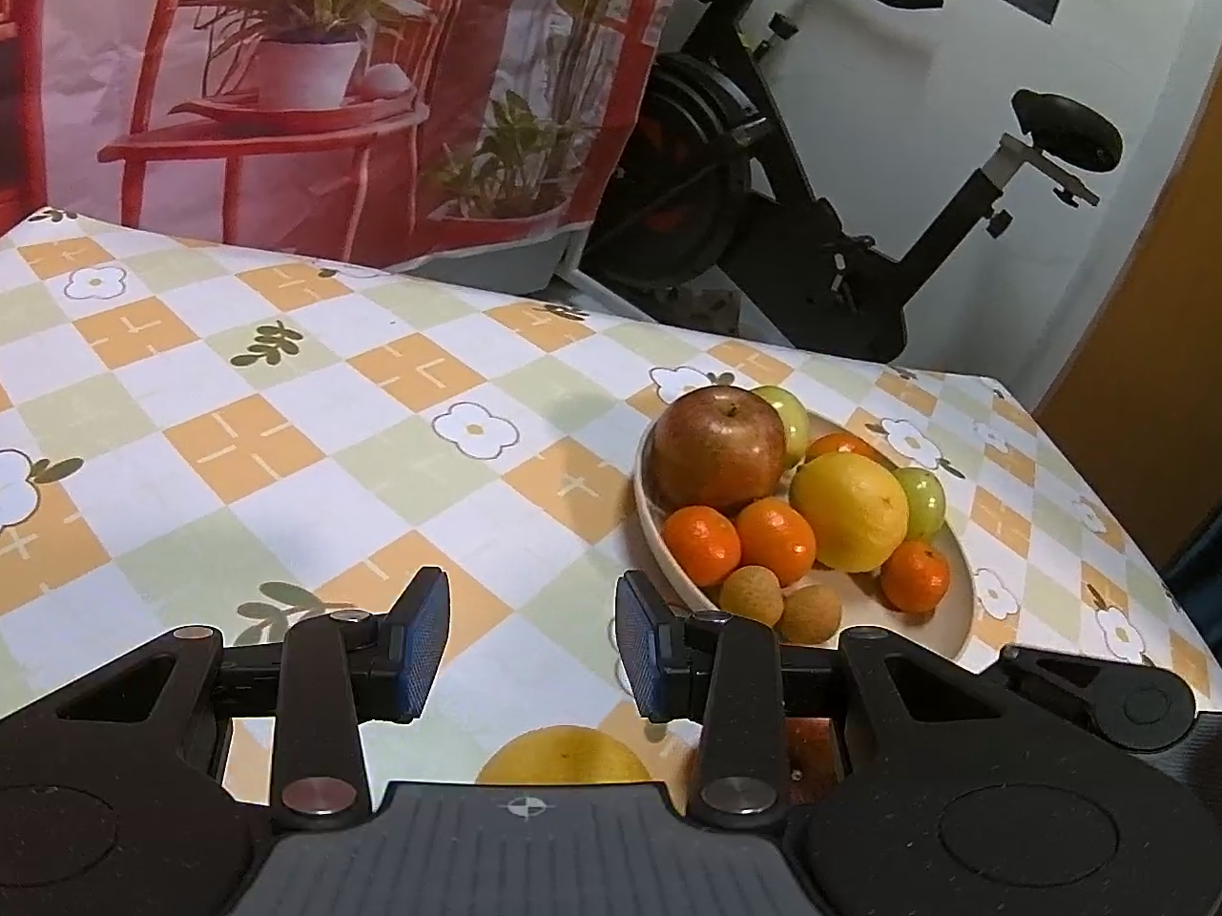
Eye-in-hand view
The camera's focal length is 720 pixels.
Q: Determine whether the dark red apple @ (720, 446) is wider than 150 millimeters.
A: no
Q: Please tell me the depth of the dark red apple @ (720, 446) as seen from the camera. Use a full sentence.
A: Along the camera's viewing axis, the dark red apple @ (720, 446) is 307 millimeters out.
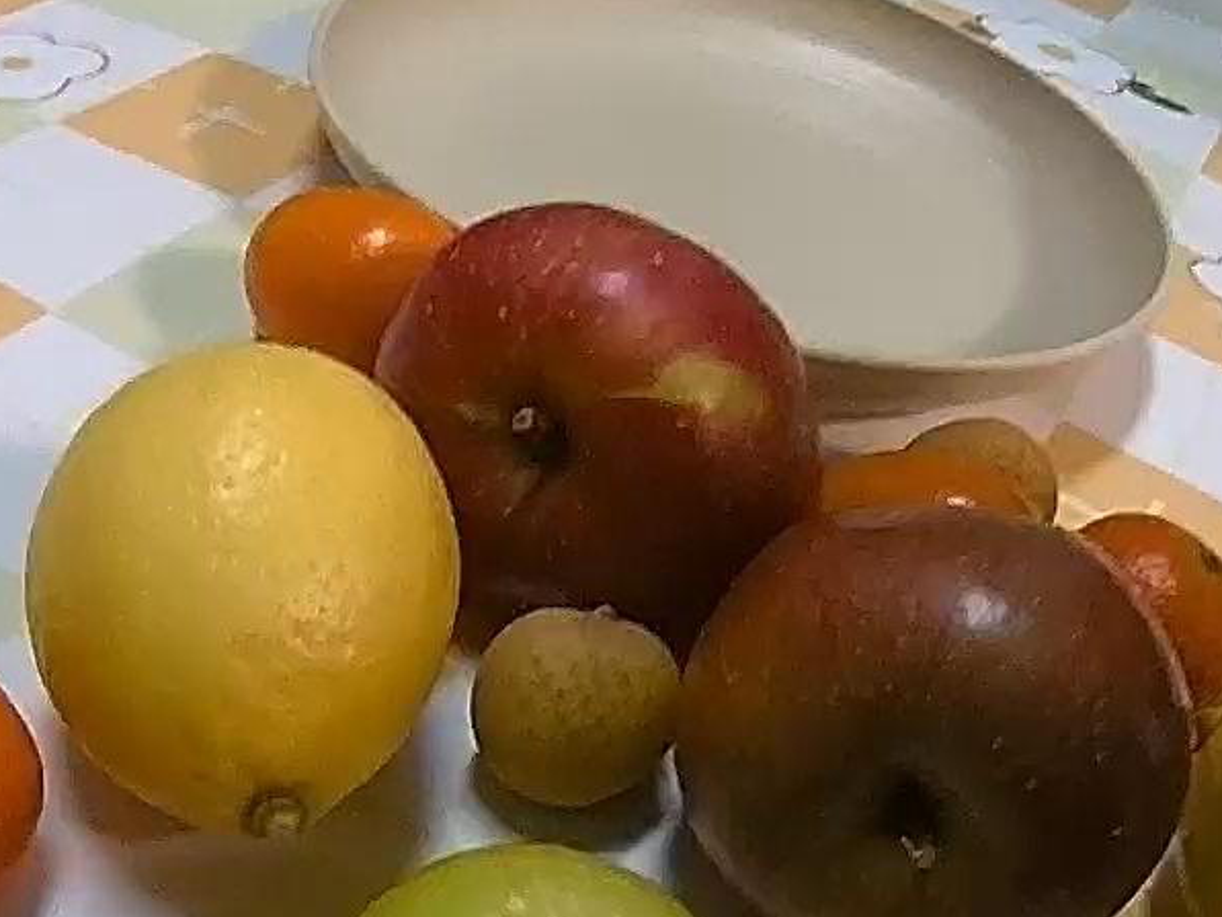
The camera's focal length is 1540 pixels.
Q: Determine whether the lemon @ (242, 532) is wider than 130 millimeters.
A: no
Q: Please tell me the depth of the lemon @ (242, 532) as seen from the camera. Use a full sentence.
A: Along the camera's viewing axis, the lemon @ (242, 532) is 175 millimeters out.
